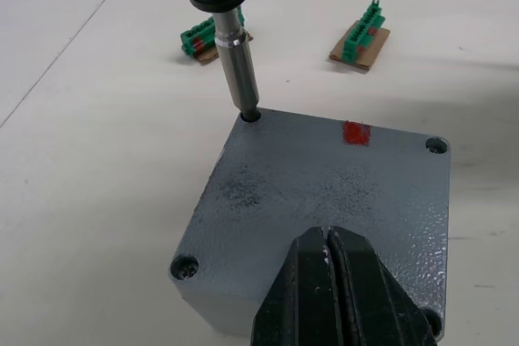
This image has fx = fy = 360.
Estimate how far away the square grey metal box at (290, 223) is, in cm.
10.3
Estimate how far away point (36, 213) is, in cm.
16.5
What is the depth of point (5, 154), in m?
0.185
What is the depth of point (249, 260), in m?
0.095
